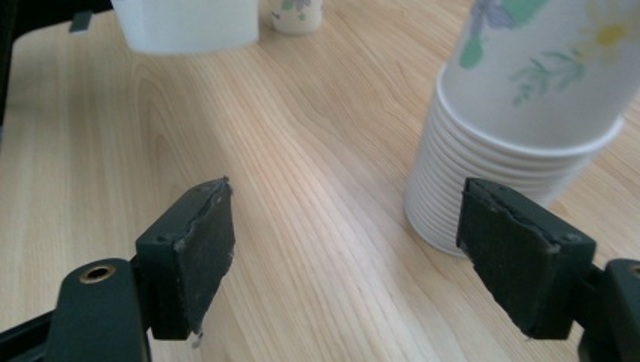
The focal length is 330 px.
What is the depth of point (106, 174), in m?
0.251
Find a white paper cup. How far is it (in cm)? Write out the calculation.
Position in the image: (169, 26)
Edge pixels: (121, 27), (257, 27)
Apparent span = 257 - 121 = 136 px
Physical span: about 5.0 cm
Depth = focal length * physical span / apparent span = 330 * 5.0 / 136 = 12.1 cm
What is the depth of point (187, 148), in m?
0.262
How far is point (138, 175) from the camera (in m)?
0.249
